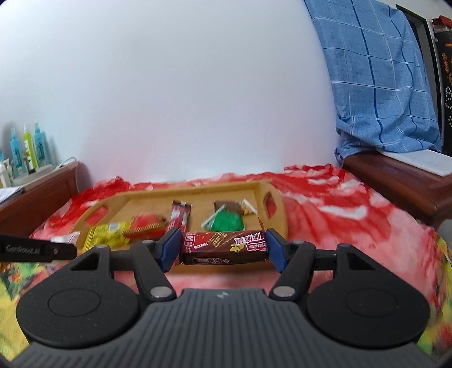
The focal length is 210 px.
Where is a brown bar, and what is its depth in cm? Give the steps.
Pixel: (223, 247)
Endpoints: (222, 231), (224, 265)
Size in pixels = sqrt((224 - 222)**2 + (265 - 231)**2) = 34 px
True size ~ 2.2 cm
Distance = focal length * true size / size in pixels = 210 * 2.2 / 34 = 13.6 cm
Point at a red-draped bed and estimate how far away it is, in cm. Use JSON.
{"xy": [339, 226], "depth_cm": 28.9}
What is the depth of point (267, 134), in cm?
65.7
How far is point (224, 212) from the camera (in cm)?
31.9
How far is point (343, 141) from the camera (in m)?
0.590
